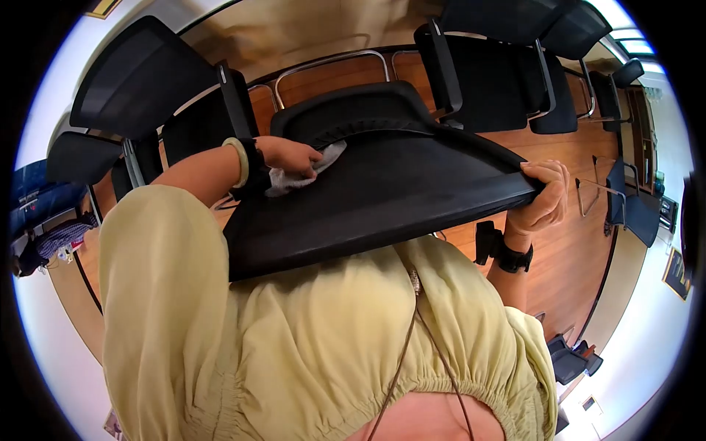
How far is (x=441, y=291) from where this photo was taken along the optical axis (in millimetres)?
189

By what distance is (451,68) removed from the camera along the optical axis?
0.52m

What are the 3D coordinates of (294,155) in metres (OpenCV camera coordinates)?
(-0.093, -0.114, 0.333)

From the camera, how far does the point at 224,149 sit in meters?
0.23

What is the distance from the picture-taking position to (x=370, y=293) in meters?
0.16

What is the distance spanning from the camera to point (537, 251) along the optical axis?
1565 mm

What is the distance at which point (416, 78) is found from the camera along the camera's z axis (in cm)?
102.9

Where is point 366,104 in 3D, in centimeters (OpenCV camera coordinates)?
(3.3, -34.2, 55.7)

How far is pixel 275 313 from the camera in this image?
151 mm

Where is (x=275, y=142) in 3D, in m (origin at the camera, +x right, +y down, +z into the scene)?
(-0.117, -0.127, 0.306)

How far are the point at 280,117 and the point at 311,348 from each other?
0.63m

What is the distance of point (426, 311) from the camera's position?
184mm

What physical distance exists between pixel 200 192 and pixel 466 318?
0.31m

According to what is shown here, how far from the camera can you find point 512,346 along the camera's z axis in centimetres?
15.1
